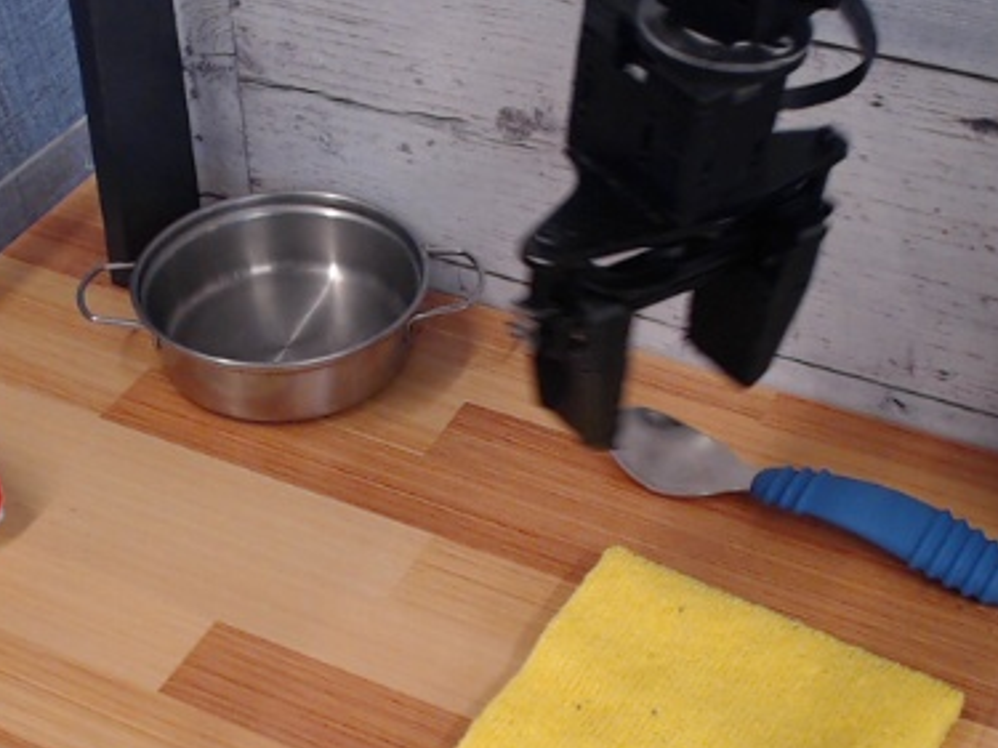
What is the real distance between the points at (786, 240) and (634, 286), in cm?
4.6
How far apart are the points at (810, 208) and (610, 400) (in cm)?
7.5
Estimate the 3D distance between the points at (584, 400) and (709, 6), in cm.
10.0
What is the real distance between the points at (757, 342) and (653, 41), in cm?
10.6
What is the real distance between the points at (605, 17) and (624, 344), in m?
0.078
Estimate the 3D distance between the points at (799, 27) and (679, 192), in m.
0.045
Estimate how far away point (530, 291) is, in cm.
39.4
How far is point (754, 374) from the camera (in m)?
0.452
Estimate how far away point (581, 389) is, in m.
0.409
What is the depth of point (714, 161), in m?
0.382
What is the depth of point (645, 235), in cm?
38.8
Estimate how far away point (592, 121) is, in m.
0.403
